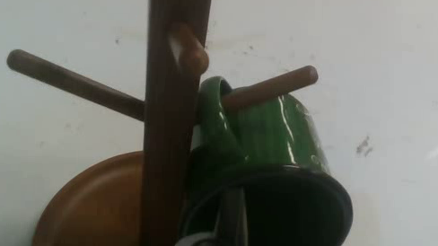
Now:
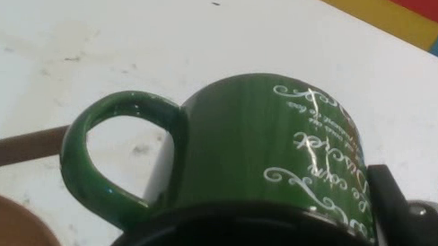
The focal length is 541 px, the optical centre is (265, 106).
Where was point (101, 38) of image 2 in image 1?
[218, 27]
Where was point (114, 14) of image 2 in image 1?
[222, 7]
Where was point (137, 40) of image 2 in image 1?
[247, 26]
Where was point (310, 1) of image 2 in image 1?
out of view
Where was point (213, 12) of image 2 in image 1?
out of view
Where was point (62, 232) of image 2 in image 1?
hidden
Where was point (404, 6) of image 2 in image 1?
out of view
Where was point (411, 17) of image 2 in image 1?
out of view
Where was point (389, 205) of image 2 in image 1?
on the gripper
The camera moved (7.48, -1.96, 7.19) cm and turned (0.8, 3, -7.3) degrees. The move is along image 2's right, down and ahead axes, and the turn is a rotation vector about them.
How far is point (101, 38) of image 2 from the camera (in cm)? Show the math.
Same point in image 1: (218, 27)
Lens distortion: small
With the camera's turn undone = (218, 27) rotated by (-0.8, -3, 7.3) degrees = (200, 27)
Disparity in x = 200 - 101 = 99 px
Pixels from centre = 200 - 265 = -65 px
Depth = (focal length · move right - pixels from centre · move ahead) / disparity = (541 · 7.48 - (-65) · 7.19) / 99 = (4046.68 - (-467.35)) / 99 = 4514.03 / 99 = 45.6 cm
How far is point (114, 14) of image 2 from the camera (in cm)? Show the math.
Same point in image 1: (222, 7)
Lens distortion: small
With the camera's turn undone = (222, 7) rotated by (-0.8, -3, 7.3) degrees = (206, 8)
Disparity in x = 206 - 114 = 92 px
Pixels from centre = 206 - 265 = -59 px
Depth = (focal length · move right - pixels from centre · move ahead) / disparity = (541 · 7.48 - (-59) · 7.19) / 92 = (4046.68 - (-424.21)) / 92 = 4470.89 / 92 = 48.6 cm
